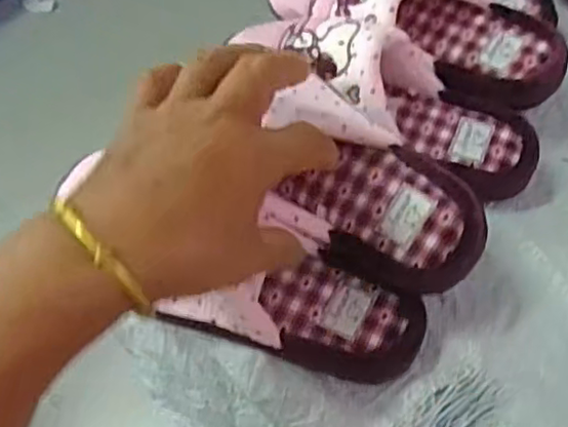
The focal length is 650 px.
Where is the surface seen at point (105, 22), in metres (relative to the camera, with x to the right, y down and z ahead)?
(-0.331, -0.358, 1.426)

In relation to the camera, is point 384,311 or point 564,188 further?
point 564,188

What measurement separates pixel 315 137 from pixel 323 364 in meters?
0.14

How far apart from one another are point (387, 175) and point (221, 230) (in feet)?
0.48

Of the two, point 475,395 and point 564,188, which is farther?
point 564,188

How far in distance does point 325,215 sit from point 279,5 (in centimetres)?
21.4

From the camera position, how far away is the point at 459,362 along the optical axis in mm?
397

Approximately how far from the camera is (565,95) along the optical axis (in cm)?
51.4

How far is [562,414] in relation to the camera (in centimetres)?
37.8

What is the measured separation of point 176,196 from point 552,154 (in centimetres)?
31.9

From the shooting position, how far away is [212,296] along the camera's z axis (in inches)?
15.74

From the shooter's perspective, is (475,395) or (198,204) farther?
(475,395)

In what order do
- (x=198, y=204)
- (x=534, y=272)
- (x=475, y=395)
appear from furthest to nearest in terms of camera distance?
(x=534, y=272) → (x=475, y=395) → (x=198, y=204)

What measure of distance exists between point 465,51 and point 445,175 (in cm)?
14.8

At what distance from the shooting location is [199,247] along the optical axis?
0.29 m

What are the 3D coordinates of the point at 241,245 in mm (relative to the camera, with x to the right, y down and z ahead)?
(-18, 16, 313)

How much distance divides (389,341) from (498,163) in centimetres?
15.6

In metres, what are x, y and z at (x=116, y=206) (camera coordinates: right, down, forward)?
(-0.066, -0.001, 0.289)

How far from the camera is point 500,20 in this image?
50.1cm

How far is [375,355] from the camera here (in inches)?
15.44

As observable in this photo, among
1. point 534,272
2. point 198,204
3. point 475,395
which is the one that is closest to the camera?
point 198,204

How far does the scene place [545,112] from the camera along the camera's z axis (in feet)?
1.67

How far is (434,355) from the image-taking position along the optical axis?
0.40 metres
